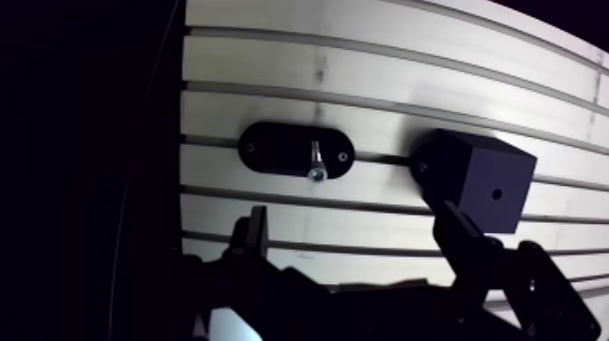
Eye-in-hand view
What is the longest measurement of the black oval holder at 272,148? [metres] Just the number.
0.106
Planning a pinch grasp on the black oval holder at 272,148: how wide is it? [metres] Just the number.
0.045
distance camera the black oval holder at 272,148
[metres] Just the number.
0.300
